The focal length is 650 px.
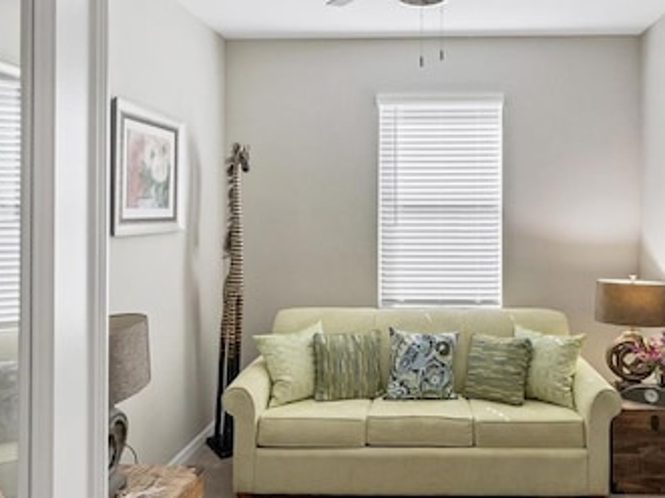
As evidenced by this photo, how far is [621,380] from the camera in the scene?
3.73m

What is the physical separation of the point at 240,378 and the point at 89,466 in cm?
273

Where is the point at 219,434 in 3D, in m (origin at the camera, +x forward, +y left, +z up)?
(4.25, 0.67, -1.14)

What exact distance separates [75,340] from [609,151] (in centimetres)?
402

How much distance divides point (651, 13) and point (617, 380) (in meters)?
2.28

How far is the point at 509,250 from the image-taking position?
4.34 m

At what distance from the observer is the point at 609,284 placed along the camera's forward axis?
3.61 metres

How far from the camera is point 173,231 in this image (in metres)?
3.83

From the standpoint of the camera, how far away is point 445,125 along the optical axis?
4371 millimetres

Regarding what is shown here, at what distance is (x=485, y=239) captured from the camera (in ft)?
14.4

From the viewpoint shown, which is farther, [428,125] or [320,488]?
[428,125]

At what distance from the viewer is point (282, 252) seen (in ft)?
15.1

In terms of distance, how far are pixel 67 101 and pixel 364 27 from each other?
3.53 meters

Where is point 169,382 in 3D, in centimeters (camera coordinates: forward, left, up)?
(386, 89, -74)

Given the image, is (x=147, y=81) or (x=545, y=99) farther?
(x=545, y=99)

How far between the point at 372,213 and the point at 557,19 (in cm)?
177

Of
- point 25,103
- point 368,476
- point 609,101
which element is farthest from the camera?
point 609,101

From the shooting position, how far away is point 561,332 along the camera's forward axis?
393 cm

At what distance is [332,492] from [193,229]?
177 centimetres

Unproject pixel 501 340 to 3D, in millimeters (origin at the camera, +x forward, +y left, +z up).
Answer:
(3803, -1007, -540)

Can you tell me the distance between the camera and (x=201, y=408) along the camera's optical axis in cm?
437

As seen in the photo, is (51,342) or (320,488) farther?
(320,488)

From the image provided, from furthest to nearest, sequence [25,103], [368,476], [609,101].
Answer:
[609,101], [368,476], [25,103]
